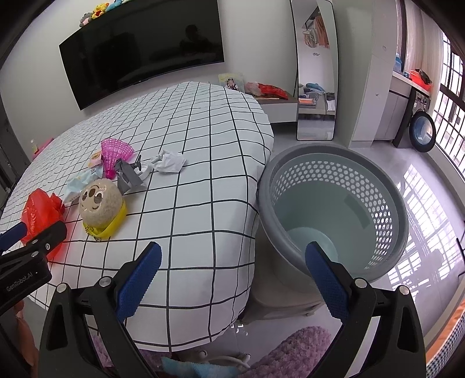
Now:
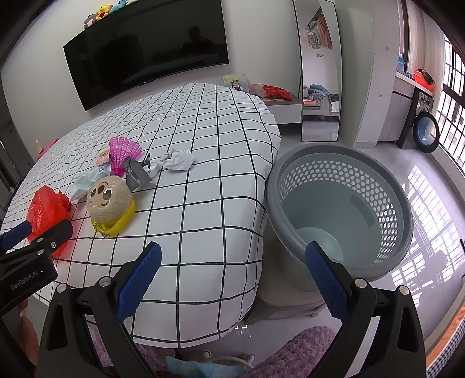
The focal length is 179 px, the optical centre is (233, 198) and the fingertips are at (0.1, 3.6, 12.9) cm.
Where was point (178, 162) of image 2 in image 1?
[168, 165]
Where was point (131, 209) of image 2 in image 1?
[122, 212]
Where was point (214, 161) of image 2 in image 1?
[205, 163]
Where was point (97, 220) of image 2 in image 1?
[89, 223]
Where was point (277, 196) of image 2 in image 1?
[270, 197]
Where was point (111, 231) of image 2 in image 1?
[102, 235]
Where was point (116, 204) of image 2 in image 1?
[107, 207]
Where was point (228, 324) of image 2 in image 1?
[219, 328]
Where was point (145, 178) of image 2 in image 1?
[136, 180]
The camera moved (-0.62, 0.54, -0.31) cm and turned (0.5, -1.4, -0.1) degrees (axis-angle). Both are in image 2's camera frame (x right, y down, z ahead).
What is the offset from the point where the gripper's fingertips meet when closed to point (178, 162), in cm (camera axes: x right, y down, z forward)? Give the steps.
Match in image 1: (168, 165)
Lens distortion: small
Corrected for the turn = (168, 165) rotated by (-0.5, 1.4, 0.1) degrees = (173, 167)
Disparity in x = 173 − 178 = -5 px, too small to triangulate
Depth ≈ 24.6 cm
Right of the camera ≈ -8.0 cm
Down from the camera ≈ -5.1 cm
From the fingertips = (right, down, depth) − fingertips = (-8.0, -5.1, 24.6) − (0.1, 3.6, 12.9) = (-8.1, -8.7, 11.7) cm
Between the fingers? no
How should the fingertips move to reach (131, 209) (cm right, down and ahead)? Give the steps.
Match in image 1: (122, 212)
Lens distortion: too large to triangulate
Depth ≈ 20.2 cm
Right of the camera ≈ -13.1 cm
Down from the camera ≈ 1.5 cm
From the fingertips = (right, down, depth) − fingertips = (-13.1, 1.5, 20.2) − (0.1, 3.6, 12.9) = (-13.2, -2.1, 7.3) cm
Between the fingers? no
